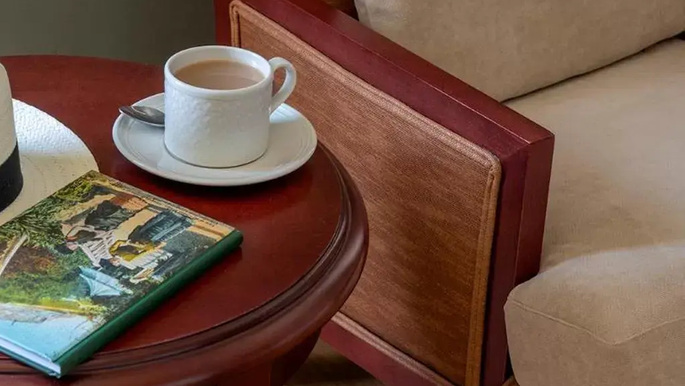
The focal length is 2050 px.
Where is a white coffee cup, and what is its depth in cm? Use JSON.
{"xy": [221, 107], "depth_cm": 150.2}
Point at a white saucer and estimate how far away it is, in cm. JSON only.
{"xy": [258, 171], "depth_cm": 152.1}
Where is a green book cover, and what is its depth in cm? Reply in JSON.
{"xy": [70, 273], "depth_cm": 139.6}
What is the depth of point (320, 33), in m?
1.782
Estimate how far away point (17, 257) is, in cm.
140.6
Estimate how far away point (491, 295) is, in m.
1.695
